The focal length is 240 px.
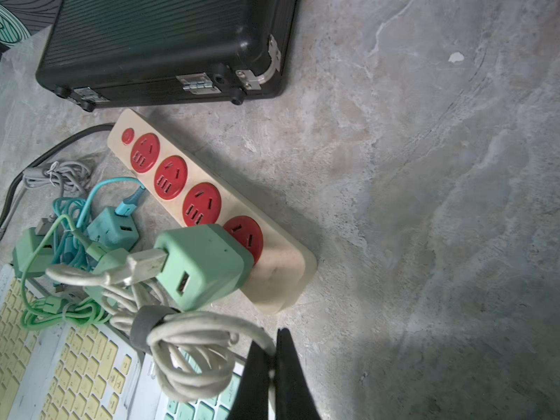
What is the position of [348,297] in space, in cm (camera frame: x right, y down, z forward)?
(4.7, 5.6, 16.5)

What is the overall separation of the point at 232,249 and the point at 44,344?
11.38 inches

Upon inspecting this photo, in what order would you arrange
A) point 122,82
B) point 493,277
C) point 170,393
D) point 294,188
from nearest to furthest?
point 170,393 < point 493,277 < point 294,188 < point 122,82

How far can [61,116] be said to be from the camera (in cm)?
34.9

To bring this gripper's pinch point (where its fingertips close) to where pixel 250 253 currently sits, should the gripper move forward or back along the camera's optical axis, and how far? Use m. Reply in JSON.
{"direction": "forward", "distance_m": 0.056}

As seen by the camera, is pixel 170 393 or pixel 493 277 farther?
pixel 493 277

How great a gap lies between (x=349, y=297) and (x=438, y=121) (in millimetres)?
128

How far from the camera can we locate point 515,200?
0.145m

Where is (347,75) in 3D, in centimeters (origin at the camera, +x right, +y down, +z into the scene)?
(5.5, -10.4, 19.7)

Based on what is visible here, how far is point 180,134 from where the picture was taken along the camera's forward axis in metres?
0.250

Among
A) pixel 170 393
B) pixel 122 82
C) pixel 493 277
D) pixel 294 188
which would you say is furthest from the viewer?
pixel 122 82

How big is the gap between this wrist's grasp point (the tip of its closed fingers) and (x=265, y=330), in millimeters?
91

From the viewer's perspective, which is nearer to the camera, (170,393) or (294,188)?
(170,393)

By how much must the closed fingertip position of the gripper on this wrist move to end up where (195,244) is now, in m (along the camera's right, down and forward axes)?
(-0.042, -0.032, 0.032)

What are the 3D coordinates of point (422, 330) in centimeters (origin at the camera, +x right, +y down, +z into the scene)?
(8.6, 6.8, 14.8)

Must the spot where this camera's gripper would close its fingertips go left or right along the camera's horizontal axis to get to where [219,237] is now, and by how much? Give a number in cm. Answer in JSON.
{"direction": "left", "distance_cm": 3.4}

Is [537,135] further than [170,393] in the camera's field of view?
Yes

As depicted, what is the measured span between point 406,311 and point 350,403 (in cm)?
6.5

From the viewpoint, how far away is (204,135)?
238 mm

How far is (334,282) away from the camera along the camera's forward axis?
0.169 meters

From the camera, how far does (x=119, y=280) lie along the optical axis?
0.104m

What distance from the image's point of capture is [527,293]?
0.135m

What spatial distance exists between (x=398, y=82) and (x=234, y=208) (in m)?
0.151

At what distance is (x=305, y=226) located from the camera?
0.184 m

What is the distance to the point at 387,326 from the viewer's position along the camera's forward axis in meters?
0.154

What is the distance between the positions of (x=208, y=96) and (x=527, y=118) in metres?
0.234

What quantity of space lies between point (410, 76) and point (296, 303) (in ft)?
0.585
